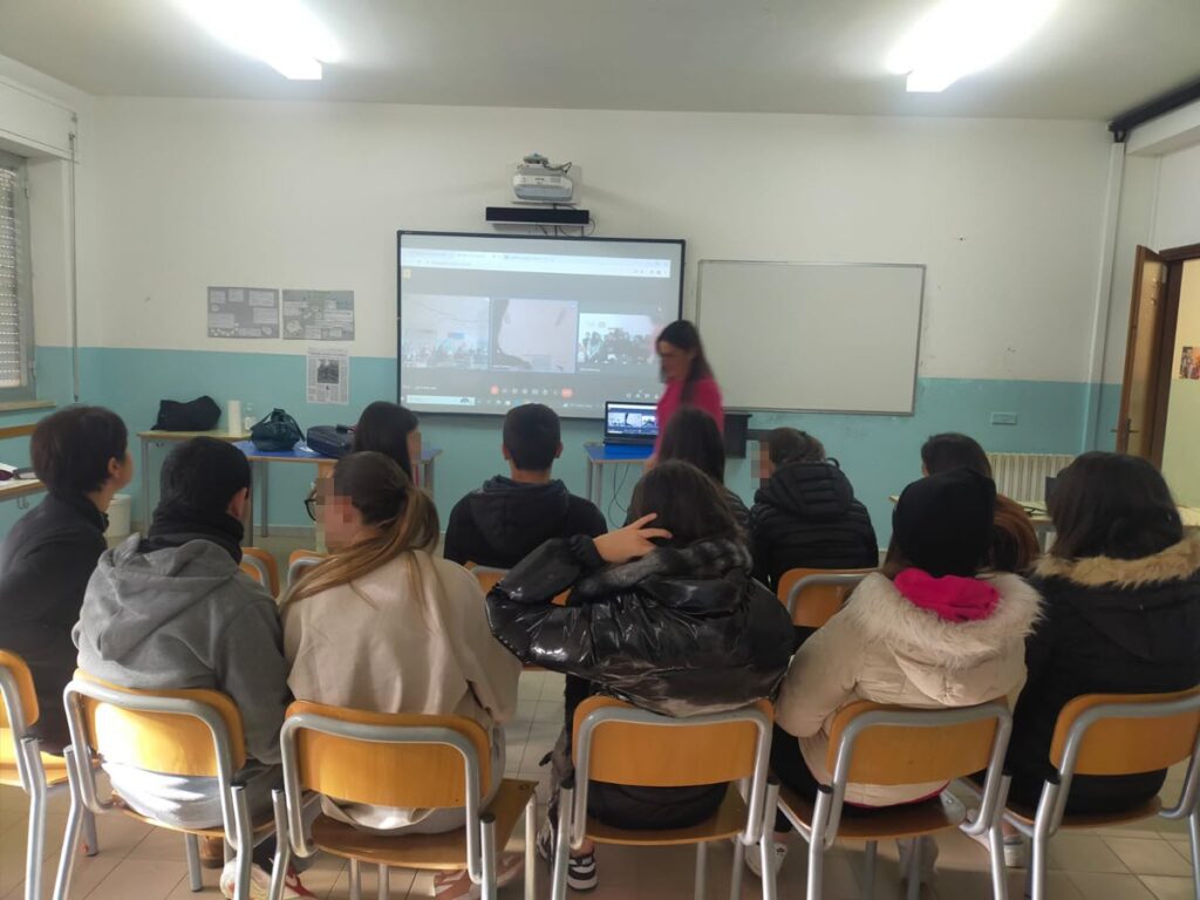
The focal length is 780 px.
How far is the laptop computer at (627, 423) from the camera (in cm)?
488.7
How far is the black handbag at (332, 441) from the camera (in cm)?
427.3
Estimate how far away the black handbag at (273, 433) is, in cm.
436.3
